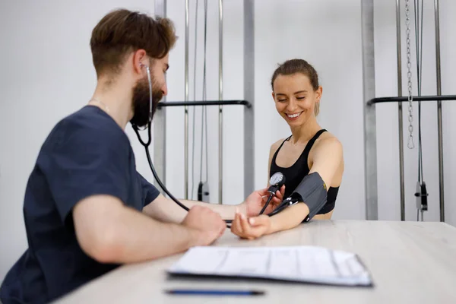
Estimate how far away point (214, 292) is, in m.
0.525
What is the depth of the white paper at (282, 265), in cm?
62.3
